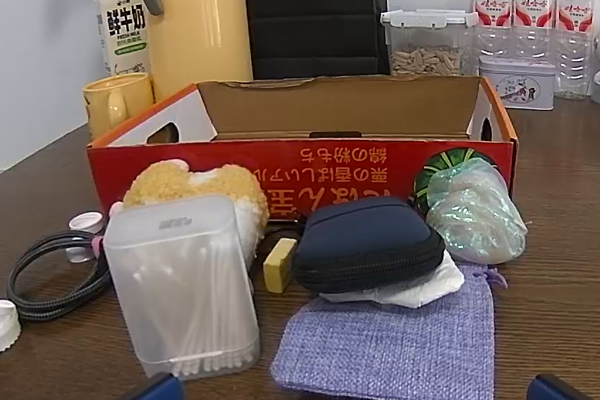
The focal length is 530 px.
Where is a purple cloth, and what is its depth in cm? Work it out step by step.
Location: (428, 357)
Edge pixels: (290, 319), (493, 341)
Apparent size = √((493 - 290)² + (341 - 319)²) = 204 px
Real size ≈ 9.8 cm
Depth = focal length · real size / apparent size = 530 · 9.8 / 204 = 25.5 cm
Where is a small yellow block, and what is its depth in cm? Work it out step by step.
Location: (275, 277)
Edge pixels: (272, 292), (282, 237)
Apparent size = √((282 - 272)² + (292 - 237)²) = 56 px
Real size ≈ 3.6 cm
Depth = focal length · real size / apparent size = 530 · 3.6 / 56 = 34.1 cm
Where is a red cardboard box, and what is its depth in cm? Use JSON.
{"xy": [318, 142], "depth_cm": 35.3}
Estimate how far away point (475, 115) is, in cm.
53.8
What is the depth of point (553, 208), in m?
0.412
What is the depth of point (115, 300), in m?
0.322
